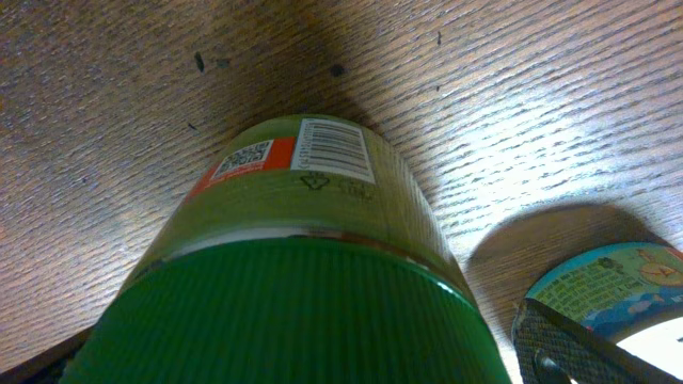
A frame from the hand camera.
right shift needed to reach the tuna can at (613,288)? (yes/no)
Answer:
Yes.
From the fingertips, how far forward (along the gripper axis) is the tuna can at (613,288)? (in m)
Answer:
0.016
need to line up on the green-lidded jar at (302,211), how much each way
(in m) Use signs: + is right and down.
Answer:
[-0.005, -0.047]
